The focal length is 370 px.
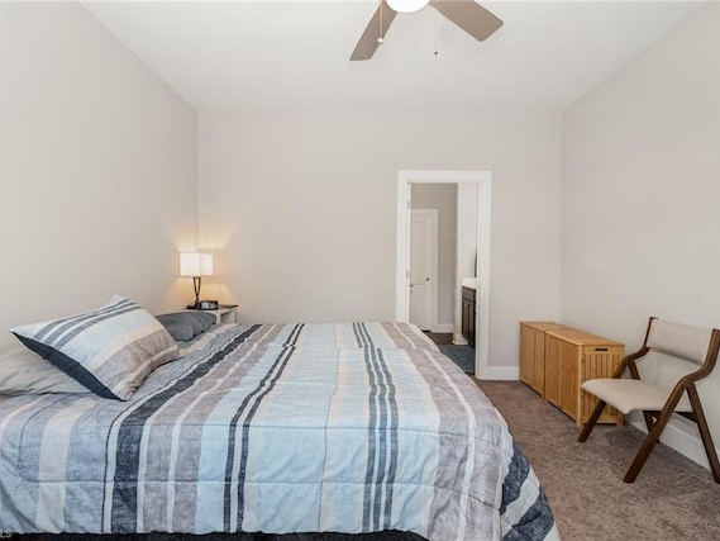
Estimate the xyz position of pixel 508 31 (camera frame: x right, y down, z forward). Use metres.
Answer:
(0.95, -1.53, 2.36)

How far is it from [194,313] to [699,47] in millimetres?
3588

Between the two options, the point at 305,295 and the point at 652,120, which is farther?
the point at 305,295

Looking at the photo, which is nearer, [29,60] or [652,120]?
[29,60]

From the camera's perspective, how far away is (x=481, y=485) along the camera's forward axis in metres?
1.15

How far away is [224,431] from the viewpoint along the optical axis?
118 centimetres

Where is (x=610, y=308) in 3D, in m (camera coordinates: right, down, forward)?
(2.01, 0.30, 2.95)

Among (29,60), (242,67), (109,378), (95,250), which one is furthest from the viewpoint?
(242,67)

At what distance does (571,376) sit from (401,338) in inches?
56.2

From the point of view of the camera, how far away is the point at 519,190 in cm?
371

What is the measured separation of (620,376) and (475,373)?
1529 millimetres

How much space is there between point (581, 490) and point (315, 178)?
10.4ft

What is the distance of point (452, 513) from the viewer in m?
1.15

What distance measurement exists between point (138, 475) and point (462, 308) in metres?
4.74

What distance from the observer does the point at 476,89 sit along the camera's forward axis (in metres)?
3.16

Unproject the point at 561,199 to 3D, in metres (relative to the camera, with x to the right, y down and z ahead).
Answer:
(2.02, -0.71, 3.70)

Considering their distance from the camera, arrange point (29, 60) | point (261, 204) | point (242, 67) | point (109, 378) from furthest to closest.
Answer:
1. point (261, 204)
2. point (242, 67)
3. point (29, 60)
4. point (109, 378)

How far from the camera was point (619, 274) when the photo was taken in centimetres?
285

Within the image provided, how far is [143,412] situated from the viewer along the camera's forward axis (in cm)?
126

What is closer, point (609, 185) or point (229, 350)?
point (229, 350)

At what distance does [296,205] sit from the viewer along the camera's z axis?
371 centimetres

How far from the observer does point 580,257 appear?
11.1ft

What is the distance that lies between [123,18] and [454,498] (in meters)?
3.03
